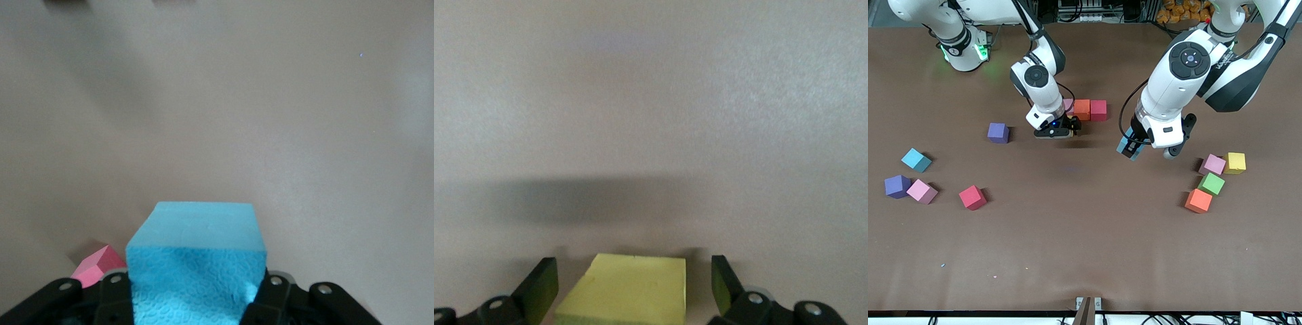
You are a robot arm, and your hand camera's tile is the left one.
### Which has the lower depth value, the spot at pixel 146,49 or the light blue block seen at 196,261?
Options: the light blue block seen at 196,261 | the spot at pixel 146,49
the light blue block seen at 196,261

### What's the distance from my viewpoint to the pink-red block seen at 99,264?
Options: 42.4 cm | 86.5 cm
42.4 cm

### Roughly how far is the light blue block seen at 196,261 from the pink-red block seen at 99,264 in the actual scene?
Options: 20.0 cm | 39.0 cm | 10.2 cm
39.0 cm

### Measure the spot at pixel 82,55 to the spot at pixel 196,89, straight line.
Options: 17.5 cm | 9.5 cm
17.5 cm

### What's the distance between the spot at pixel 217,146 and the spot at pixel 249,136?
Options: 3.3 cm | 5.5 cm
5.5 cm

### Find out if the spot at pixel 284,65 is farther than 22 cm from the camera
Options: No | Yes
Yes

